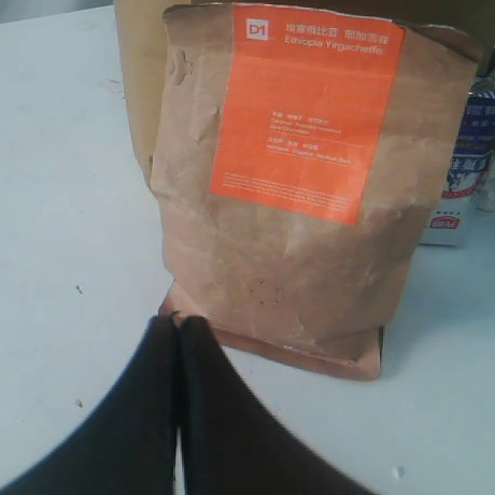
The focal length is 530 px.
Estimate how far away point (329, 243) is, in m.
0.224
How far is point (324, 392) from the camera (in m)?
0.260
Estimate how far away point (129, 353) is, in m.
0.281
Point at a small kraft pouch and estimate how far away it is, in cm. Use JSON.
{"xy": [292, 194], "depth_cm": 22.5}
